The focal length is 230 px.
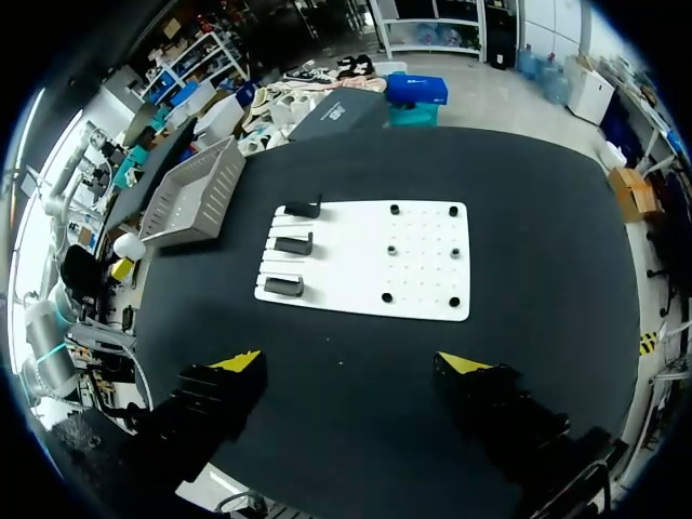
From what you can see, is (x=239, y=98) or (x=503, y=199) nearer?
(x=503, y=199)

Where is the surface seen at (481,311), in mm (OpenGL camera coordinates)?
(158, -49, -240)

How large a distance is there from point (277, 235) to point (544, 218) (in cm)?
42.1

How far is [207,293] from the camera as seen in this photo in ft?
1.23

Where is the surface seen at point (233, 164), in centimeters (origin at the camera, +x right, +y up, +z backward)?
(-26.8, 24.3, -42.9)

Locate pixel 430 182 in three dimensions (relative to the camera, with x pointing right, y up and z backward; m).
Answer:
(0.121, 0.135, -0.311)

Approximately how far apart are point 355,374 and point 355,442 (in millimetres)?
97

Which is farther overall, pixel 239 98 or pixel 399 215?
pixel 239 98

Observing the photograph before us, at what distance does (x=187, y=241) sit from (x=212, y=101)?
248.6 centimetres

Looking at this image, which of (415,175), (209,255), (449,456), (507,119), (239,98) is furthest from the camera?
(239,98)

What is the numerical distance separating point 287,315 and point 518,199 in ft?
1.27

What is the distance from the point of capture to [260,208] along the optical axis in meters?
0.40

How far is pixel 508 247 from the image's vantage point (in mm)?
251

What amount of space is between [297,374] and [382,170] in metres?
0.33

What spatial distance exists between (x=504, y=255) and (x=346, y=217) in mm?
226

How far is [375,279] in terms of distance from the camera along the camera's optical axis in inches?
11.15

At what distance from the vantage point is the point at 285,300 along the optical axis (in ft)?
1.02

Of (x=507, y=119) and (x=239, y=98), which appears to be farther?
(x=239, y=98)

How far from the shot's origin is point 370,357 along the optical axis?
26.4cm

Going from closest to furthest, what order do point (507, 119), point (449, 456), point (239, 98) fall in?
point (449, 456), point (507, 119), point (239, 98)

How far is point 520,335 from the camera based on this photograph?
215 millimetres

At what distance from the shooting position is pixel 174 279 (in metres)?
0.43

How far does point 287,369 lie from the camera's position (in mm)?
288
